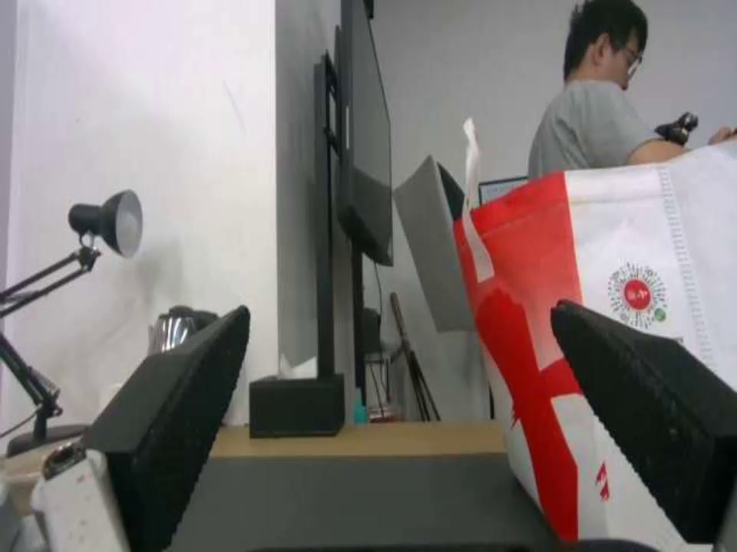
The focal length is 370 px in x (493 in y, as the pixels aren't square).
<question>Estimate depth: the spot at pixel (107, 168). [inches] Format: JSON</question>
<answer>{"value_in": 43.4}</answer>
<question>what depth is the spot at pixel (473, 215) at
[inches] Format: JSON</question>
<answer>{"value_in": 16.3}</answer>
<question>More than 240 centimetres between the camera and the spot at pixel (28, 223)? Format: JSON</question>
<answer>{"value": false}</answer>
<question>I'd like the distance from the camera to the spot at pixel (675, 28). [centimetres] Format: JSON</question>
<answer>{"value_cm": 299.3}</answer>
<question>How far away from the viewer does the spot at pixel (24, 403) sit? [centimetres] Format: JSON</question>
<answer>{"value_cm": 107.9}</answer>
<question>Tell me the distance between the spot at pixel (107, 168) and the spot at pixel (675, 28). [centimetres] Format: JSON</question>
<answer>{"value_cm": 397.6}</answer>
